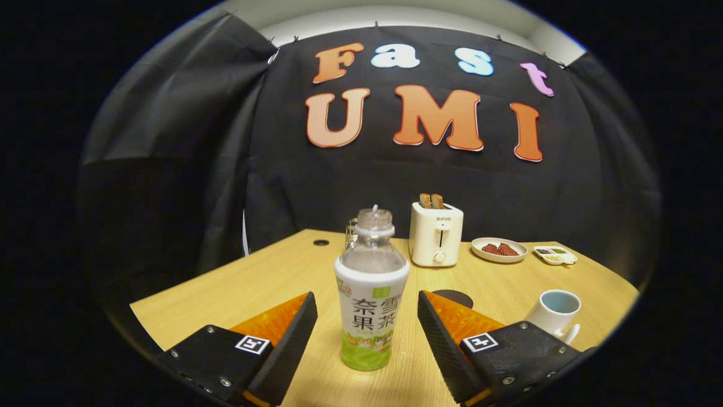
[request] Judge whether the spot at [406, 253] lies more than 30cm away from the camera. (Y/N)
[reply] Y
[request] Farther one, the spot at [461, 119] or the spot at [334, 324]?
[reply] the spot at [461, 119]
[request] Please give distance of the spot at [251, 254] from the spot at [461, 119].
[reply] 87cm
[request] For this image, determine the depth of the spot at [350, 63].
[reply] 71cm
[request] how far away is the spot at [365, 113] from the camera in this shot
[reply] 72cm
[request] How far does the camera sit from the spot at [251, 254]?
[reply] 49cm
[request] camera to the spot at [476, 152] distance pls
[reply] 63cm
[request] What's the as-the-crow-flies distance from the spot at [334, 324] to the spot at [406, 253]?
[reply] 36cm
